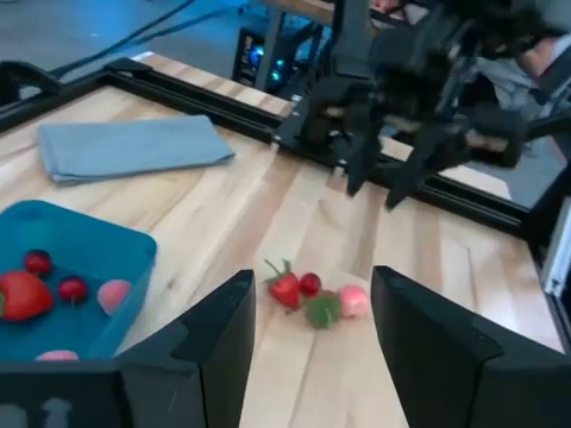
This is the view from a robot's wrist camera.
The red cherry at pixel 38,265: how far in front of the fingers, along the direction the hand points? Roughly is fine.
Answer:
~20cm
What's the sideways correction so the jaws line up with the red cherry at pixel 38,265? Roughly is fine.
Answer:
left by 22cm
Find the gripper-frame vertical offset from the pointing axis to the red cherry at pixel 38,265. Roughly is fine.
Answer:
down by 10cm
